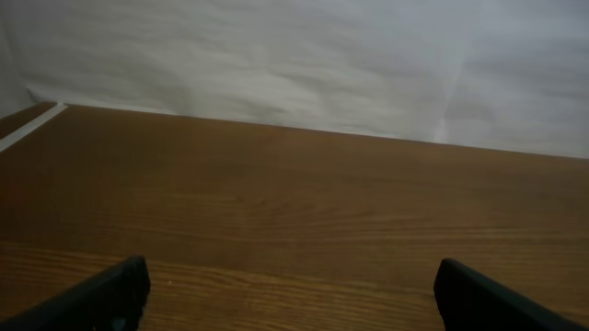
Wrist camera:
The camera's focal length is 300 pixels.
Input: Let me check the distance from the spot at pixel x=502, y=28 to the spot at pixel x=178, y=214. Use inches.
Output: 24.1
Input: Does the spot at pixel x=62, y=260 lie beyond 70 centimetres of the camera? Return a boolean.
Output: false
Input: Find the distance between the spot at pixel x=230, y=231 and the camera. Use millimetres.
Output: 354
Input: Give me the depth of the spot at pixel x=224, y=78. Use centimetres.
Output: 59.9
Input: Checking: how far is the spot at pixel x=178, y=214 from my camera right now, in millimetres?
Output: 374
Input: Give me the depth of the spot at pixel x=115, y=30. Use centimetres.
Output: 56.7
